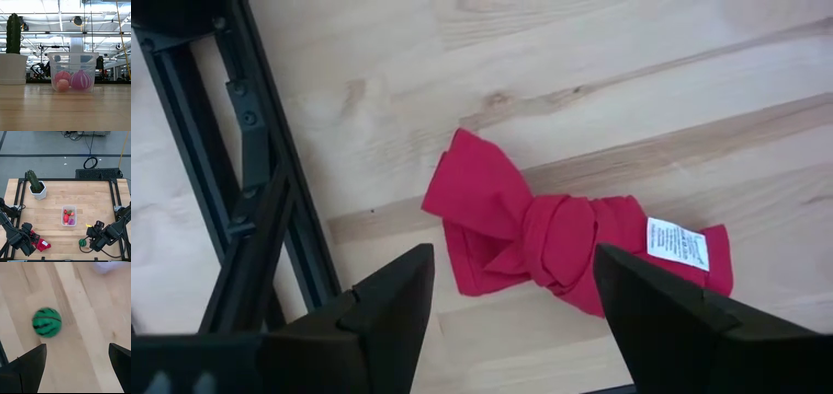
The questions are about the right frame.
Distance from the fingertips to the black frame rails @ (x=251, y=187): 20.3 cm.
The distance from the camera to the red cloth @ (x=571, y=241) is 21.8 cm.
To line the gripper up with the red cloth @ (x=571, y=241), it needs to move 4.2 cm right.
